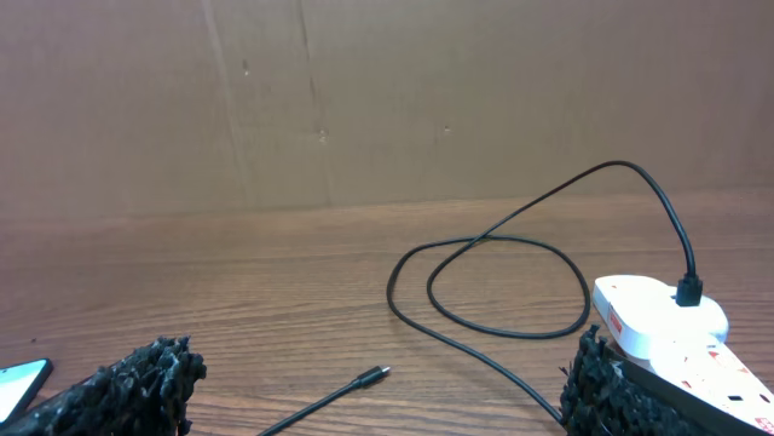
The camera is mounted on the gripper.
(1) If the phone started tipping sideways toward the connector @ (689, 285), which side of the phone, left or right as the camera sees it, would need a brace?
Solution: Right.
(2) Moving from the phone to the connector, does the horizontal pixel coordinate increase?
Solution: Yes.
